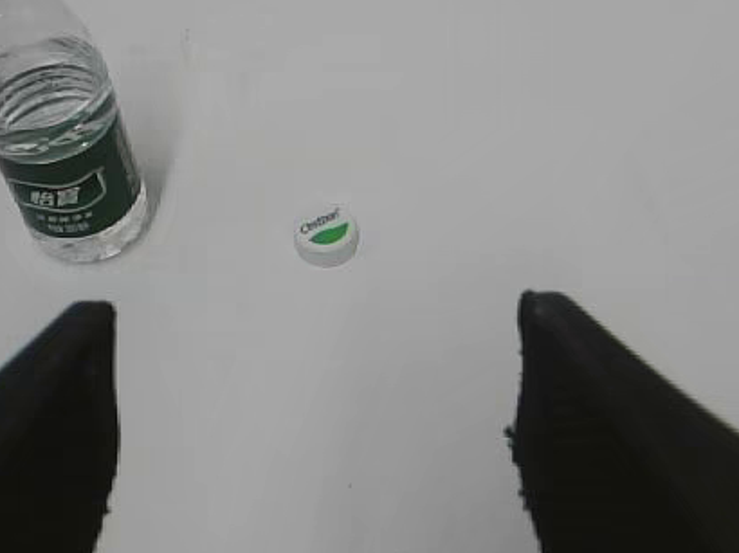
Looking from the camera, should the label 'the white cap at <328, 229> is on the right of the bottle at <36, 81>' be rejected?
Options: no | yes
no
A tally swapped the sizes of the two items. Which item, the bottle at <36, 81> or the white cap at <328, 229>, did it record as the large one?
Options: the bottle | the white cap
the white cap
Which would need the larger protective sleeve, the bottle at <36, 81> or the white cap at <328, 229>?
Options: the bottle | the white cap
the bottle
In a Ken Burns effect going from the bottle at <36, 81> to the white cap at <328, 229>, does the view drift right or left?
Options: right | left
right
